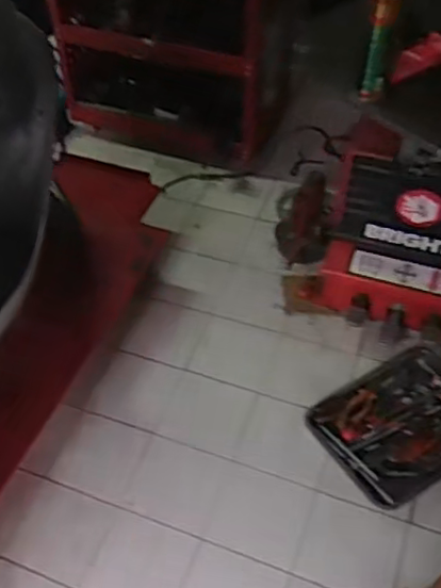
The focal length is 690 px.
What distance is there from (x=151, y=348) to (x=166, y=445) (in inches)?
12.21

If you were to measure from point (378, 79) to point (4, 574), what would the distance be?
1.295 metres

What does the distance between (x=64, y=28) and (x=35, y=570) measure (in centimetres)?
171.1

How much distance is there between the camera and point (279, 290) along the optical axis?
2.061 metres

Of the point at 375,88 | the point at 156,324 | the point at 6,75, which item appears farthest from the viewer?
the point at 156,324

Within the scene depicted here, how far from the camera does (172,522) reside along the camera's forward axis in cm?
157.1

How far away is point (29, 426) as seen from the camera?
5.257 ft

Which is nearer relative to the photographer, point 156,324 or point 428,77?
point 428,77

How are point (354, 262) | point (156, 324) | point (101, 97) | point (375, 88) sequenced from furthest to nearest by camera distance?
point (101, 97), point (156, 324), point (354, 262), point (375, 88)

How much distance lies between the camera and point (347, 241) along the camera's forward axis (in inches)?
68.31

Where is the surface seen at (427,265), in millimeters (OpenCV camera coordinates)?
(494, -67, 1735)

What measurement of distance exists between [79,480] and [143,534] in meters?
0.204

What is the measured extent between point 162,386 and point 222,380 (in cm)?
15.9

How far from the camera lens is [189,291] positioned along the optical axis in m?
2.071

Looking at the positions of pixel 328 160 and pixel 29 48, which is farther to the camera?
pixel 328 160

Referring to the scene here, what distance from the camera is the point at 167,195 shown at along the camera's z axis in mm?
2344

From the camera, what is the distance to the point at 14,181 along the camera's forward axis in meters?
1.441

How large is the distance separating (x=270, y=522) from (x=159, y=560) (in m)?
0.265

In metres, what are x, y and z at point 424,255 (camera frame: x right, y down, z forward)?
(0.484, -0.092, 1.725)

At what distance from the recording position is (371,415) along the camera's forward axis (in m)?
1.713

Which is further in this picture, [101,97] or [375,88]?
[101,97]

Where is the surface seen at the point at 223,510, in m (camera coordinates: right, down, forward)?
(0.003, 0.501, 1.594)

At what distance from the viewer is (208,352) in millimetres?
1904
